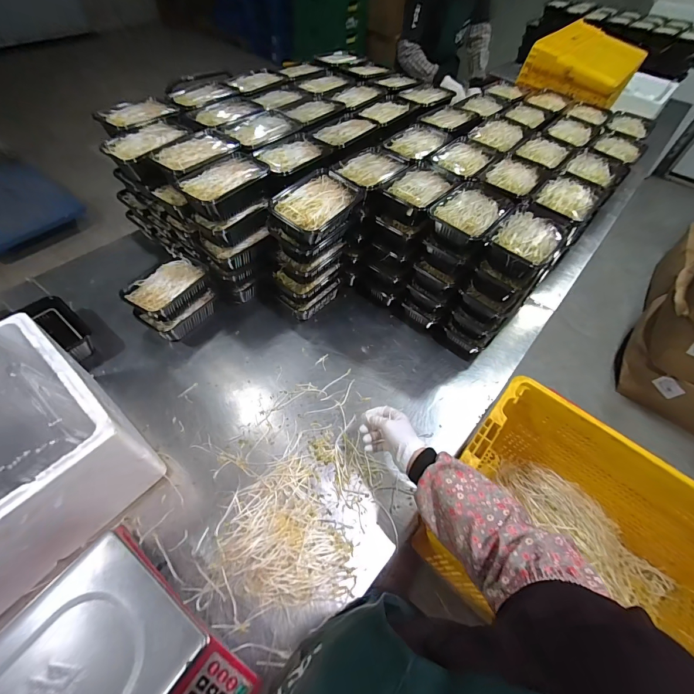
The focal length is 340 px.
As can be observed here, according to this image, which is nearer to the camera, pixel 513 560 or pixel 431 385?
pixel 513 560

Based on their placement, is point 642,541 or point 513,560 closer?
point 513,560

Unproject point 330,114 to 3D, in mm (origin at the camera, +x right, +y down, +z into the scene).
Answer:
(-43, -625, 923)

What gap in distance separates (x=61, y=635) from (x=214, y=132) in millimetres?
959

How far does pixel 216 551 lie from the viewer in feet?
1.935

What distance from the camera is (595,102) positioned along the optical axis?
1.132m

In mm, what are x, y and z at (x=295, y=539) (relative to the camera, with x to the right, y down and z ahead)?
(-89, 333, 594)

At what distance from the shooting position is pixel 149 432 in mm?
709

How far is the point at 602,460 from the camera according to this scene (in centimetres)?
75.2

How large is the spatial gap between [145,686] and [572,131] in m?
1.450

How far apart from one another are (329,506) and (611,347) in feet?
6.585

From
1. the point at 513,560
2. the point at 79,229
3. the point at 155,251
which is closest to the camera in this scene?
the point at 513,560

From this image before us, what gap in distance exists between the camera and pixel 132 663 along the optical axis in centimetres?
43.1

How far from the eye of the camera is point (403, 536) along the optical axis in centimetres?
63.0

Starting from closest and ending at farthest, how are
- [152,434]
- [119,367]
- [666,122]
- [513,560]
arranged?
[513,560]
[152,434]
[119,367]
[666,122]

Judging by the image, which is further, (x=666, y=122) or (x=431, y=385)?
(x=666, y=122)

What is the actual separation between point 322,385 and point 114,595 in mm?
487

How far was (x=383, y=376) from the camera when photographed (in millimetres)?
825

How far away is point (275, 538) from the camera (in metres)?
0.588

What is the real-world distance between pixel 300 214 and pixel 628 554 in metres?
1.103

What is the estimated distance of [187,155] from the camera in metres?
0.730

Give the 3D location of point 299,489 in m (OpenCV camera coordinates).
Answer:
(-0.091, 0.271, 0.652)

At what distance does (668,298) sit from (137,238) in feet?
6.922
